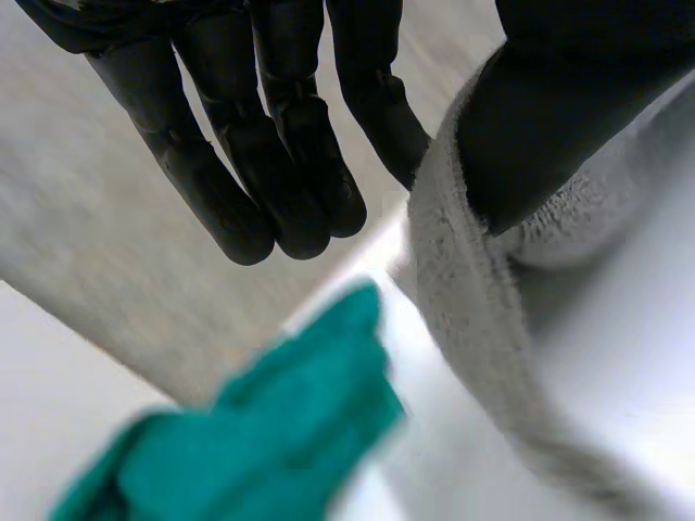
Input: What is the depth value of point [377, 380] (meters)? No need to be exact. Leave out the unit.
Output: 0.31
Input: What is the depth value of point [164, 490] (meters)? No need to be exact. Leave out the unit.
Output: 0.30
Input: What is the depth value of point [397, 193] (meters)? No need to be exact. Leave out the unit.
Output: 0.60
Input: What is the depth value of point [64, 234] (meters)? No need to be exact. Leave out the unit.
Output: 0.51
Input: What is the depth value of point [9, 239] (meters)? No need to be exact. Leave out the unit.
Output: 0.49
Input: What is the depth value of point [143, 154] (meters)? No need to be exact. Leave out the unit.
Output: 0.51
